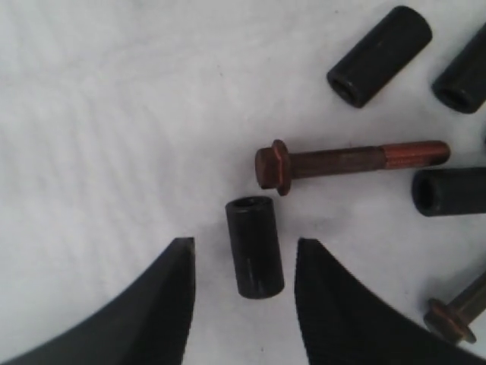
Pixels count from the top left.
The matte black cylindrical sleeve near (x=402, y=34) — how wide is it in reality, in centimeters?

1.6 cm

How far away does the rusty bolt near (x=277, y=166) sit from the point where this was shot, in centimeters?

12.3 cm

